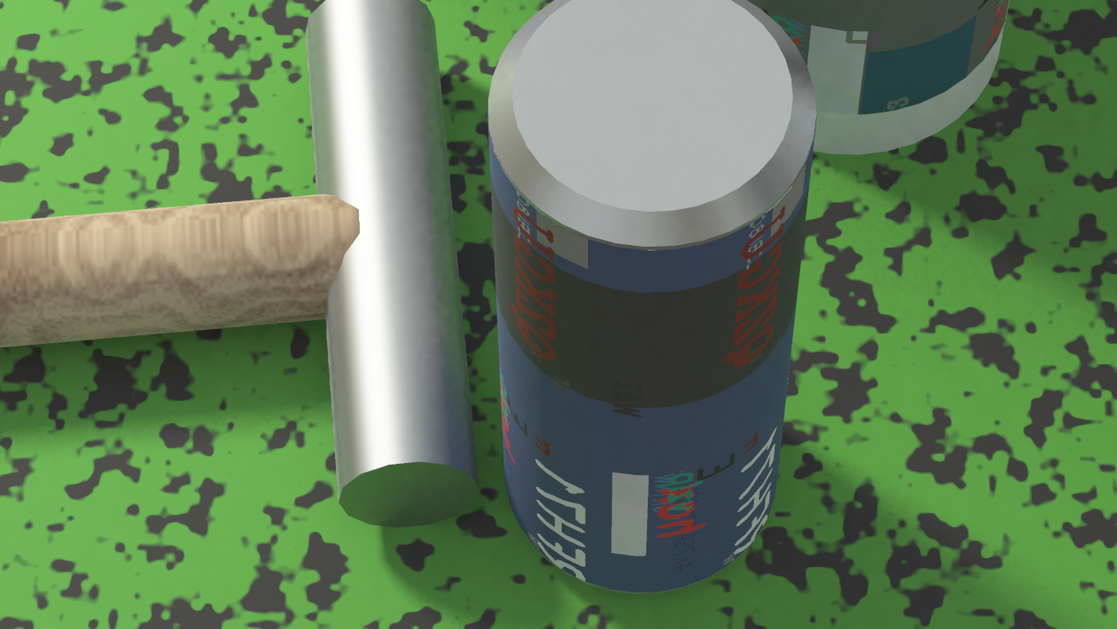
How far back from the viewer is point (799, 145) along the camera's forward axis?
0.52 meters

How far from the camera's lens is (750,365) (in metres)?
0.56

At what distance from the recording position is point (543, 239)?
0.52 metres

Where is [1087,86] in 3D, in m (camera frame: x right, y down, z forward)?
(0.111, -0.048, 0.683)

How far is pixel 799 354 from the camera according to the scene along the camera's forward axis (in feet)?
2.13

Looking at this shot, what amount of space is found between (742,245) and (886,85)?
0.14 meters

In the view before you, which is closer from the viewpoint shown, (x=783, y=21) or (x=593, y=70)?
(x=593, y=70)

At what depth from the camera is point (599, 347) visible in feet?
1.77

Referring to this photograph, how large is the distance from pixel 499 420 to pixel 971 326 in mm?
97

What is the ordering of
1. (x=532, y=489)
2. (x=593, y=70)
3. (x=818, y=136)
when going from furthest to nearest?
(x=818, y=136) → (x=532, y=489) → (x=593, y=70)

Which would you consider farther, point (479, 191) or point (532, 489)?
point (479, 191)

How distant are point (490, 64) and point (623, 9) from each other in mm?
160

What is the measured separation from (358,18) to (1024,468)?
6.36 inches

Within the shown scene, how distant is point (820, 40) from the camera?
641 mm

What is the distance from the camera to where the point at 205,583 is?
625 millimetres

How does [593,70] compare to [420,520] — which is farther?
[420,520]

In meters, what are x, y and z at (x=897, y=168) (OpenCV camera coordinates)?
(0.070, -0.030, 0.672)

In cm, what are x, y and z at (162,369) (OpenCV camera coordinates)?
(-7.9, 1.1, 65.0)

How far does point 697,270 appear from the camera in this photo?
20.41 inches

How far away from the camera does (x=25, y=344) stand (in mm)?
643

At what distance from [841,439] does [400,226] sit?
3.79 inches

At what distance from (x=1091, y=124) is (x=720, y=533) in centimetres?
13.5

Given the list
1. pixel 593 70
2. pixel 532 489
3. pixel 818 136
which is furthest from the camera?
pixel 818 136
